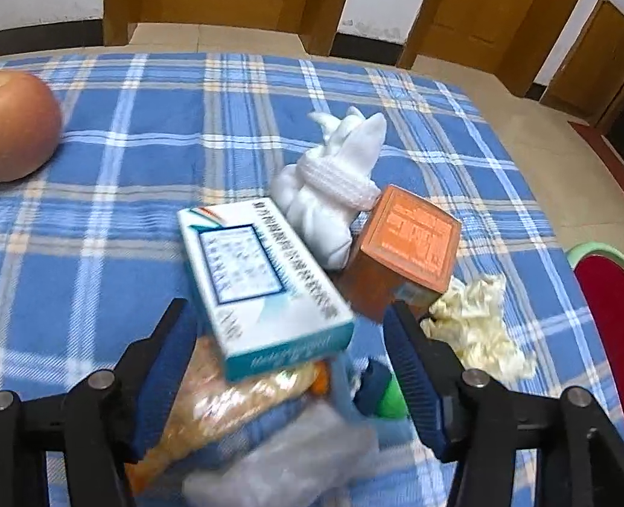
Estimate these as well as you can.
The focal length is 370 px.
I want to know how far the white-teal box located at 262,282 is from the camera. In millimetres, please. A rough figure will do. 140 mm, roughly.
Does the camera see the point at 408,30 at a greater distance than the point at 338,207? Answer yes or no. yes
Could you check which is nearer to the camera, the point at 485,78 or the point at 30,93? Pretty sure it's the point at 30,93.
